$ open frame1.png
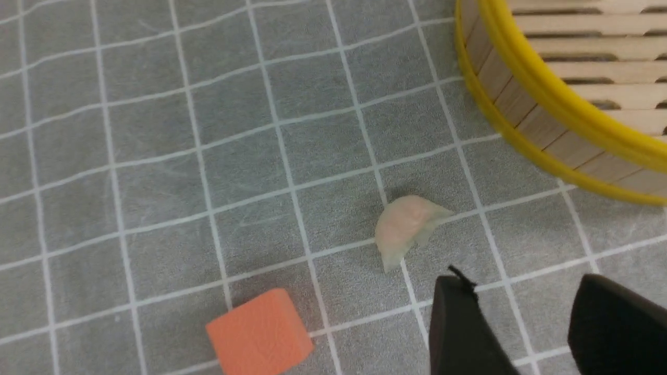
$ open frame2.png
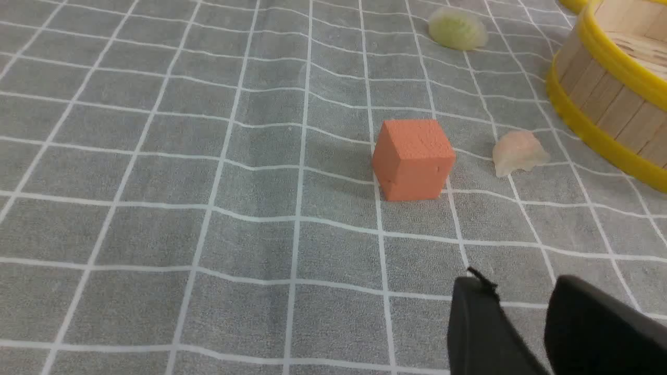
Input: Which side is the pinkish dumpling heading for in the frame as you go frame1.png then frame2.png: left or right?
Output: right
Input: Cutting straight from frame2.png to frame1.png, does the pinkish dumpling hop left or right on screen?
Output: left
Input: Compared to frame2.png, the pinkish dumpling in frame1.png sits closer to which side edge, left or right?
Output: left
